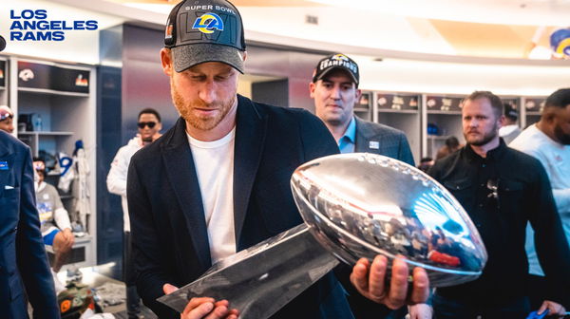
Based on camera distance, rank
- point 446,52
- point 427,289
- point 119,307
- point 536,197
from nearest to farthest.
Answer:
point 427,289
point 536,197
point 119,307
point 446,52

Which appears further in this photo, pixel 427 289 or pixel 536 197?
pixel 536 197

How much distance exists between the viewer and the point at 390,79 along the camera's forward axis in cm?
800

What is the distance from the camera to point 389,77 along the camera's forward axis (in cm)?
797

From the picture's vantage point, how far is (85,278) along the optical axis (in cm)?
516

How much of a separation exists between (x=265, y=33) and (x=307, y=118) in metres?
4.98

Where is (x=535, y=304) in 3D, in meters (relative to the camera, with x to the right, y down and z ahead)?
(1.12, 0.65, 2.22)

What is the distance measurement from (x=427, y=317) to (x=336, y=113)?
0.91 metres

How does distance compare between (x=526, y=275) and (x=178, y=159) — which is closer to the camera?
(x=178, y=159)

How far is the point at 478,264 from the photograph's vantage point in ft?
2.02

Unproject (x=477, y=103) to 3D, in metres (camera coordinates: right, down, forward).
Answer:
(0.96, -0.28, 2.48)

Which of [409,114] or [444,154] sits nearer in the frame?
[444,154]

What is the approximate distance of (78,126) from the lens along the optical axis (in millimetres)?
5598

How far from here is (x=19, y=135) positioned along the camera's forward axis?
5.15 metres

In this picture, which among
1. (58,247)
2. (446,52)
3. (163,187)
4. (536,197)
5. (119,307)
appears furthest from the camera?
(446,52)

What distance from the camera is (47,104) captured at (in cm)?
576

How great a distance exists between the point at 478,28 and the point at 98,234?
6328 millimetres

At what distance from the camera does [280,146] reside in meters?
1.00

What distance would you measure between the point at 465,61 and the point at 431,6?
0.98 meters

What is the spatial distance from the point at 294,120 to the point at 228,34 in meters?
0.23

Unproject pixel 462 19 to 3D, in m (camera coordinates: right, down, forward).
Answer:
(2.76, -2.18, 7.71)

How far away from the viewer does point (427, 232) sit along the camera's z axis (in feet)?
1.91

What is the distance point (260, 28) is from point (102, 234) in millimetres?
3020
